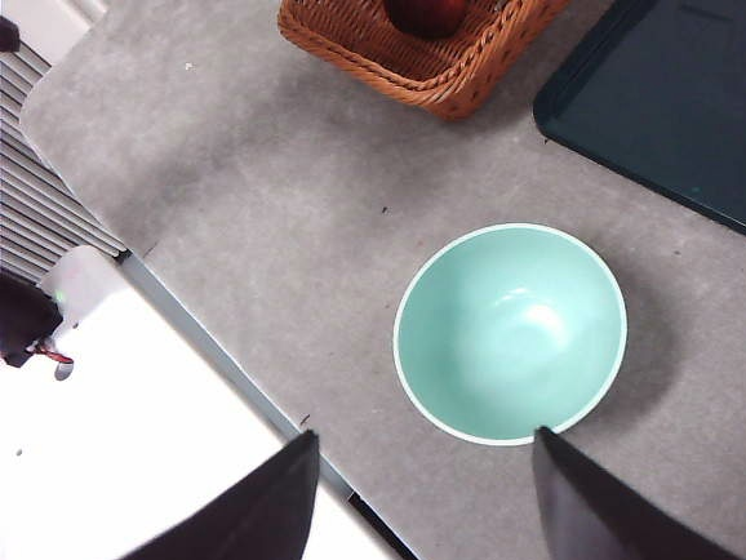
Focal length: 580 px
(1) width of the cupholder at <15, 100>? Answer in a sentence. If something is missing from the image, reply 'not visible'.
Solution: not visible
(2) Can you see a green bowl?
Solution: yes
